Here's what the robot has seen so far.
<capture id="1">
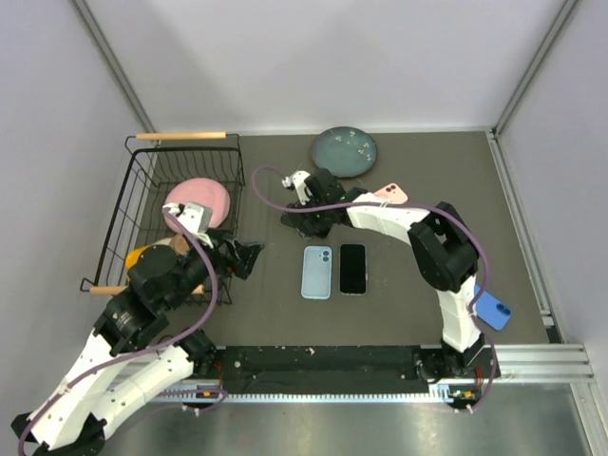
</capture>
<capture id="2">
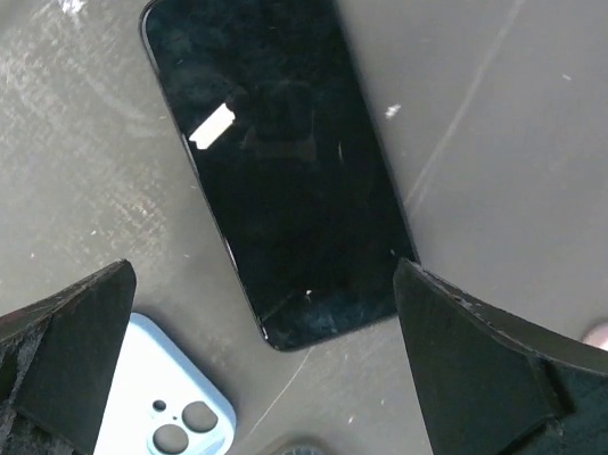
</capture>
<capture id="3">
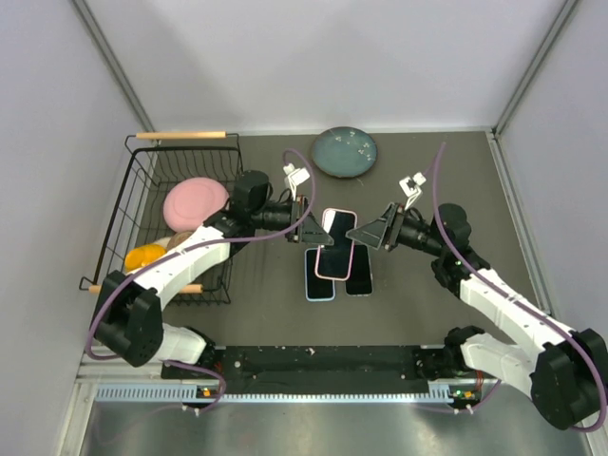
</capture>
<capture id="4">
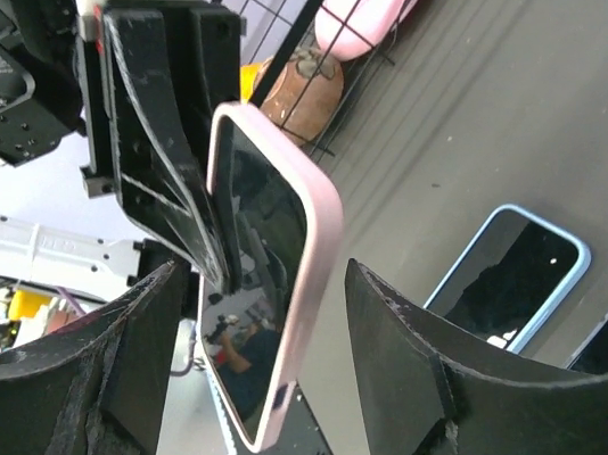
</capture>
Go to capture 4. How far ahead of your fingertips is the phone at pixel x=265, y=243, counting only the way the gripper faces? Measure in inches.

0.4 in

